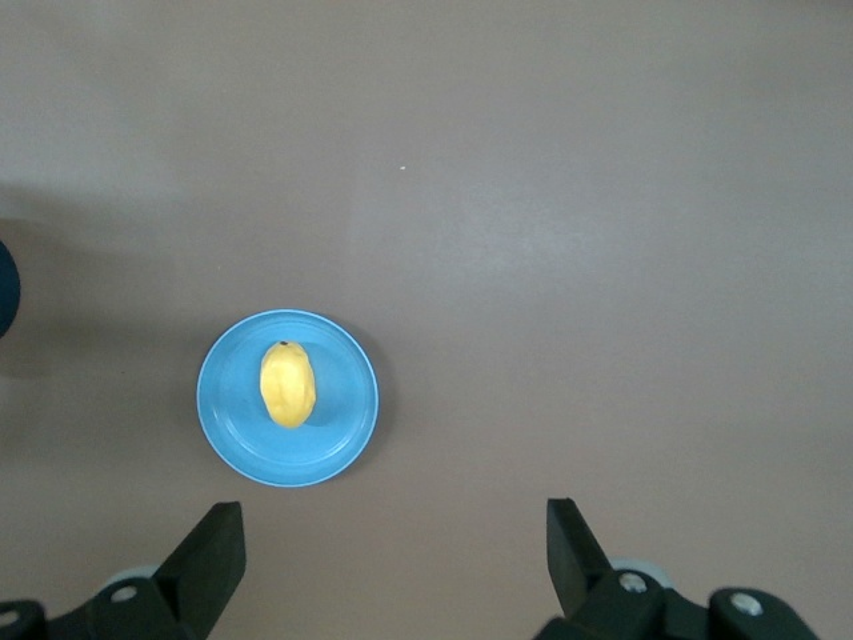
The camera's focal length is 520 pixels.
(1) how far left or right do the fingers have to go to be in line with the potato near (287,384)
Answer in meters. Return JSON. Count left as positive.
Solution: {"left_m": 0.130}
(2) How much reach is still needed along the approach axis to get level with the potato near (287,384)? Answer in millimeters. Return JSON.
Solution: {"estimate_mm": 355}
